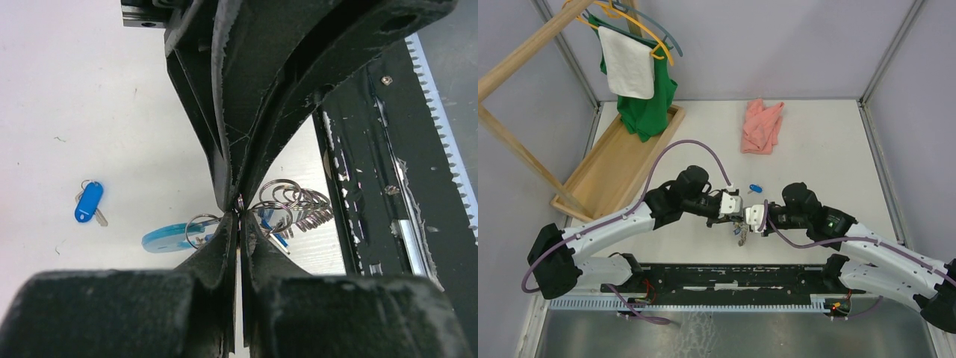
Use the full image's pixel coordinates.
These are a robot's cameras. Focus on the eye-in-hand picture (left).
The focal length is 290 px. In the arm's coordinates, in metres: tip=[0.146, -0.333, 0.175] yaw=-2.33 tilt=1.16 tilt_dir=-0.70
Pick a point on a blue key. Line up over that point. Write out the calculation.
Blue key: at (88, 204)
Going straight down, the gripper lands at: (261, 238)
Error right in the image ≈ -0.192 m
Error up in the image ≈ 0.040 m
Image right, in the arm's axes = (cos(yaw), sin(yaw)) = (cos(-2.33), sin(-2.33)) = (-0.688, -0.725)
Image up, in the arm's axes = (-sin(yaw), cos(yaw)) = (0.725, -0.688)
Move = error right · image right + error up · image up = -0.192 · (-0.688, -0.725) + 0.040 · (0.725, -0.688) = (0.161, 0.112) m
Goal = tip + move = (0.146, -0.333) + (0.161, 0.112) = (0.307, -0.221) m
Length of the move = √(0.161² + 0.112²) = 0.196 m
Lined up before moving (within 0.02 m)? 0.196 ≥ 0.02, so no
